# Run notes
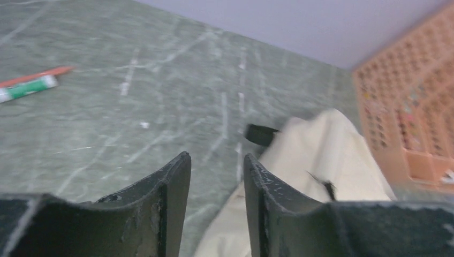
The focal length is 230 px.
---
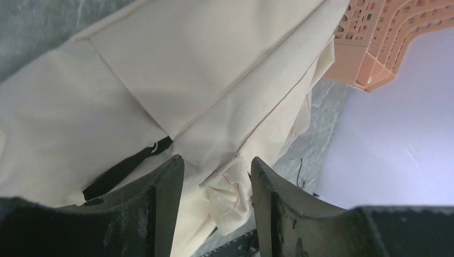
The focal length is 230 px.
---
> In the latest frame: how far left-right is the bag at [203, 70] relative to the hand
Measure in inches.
Left: 0.5 in
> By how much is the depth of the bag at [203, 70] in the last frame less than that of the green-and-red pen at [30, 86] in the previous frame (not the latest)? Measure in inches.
6.2 in
